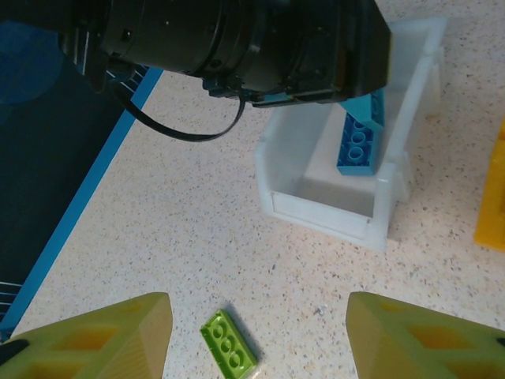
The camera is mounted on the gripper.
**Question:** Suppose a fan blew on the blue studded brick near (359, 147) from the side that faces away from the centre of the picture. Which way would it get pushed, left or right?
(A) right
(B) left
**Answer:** B

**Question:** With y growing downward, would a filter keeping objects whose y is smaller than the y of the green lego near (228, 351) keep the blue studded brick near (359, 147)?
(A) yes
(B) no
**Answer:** A

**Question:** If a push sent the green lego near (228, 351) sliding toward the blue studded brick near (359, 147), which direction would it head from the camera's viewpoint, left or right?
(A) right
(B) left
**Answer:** A

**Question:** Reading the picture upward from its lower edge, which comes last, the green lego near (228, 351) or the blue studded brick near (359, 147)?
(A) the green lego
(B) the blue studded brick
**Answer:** B

